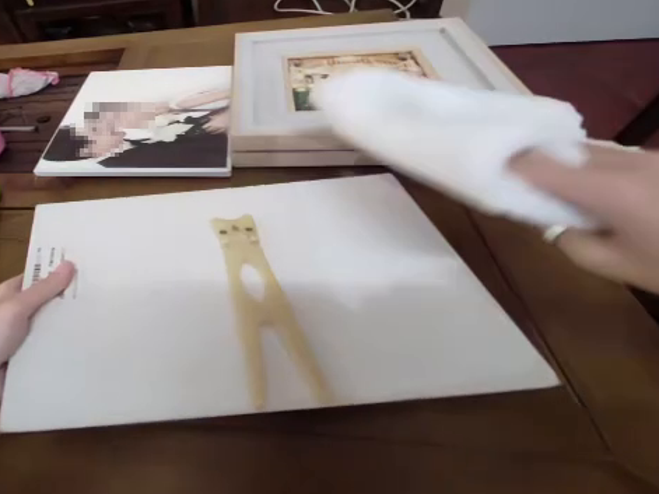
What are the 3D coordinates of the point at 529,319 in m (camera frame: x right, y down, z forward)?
(0.119, 0.056, 0.393)

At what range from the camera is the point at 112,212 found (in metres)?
0.33

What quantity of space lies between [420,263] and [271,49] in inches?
13.86

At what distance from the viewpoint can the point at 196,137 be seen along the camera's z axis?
0.44 meters

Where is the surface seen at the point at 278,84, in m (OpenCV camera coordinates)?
(-0.041, -0.219, 0.452)

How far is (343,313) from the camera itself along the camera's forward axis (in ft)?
1.05

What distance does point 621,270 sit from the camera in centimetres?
25.8

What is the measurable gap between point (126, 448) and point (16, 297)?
0.409ft

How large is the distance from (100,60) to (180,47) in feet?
0.43

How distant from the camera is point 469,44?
511mm

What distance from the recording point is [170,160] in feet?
1.37

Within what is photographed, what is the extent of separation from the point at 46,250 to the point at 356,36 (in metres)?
0.49

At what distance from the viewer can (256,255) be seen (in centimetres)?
33.5

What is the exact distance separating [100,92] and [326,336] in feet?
1.44

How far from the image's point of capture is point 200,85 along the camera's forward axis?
50.3cm

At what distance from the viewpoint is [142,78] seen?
50.6cm

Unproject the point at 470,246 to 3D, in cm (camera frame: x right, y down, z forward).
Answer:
(10.0, -0.6, 42.3)
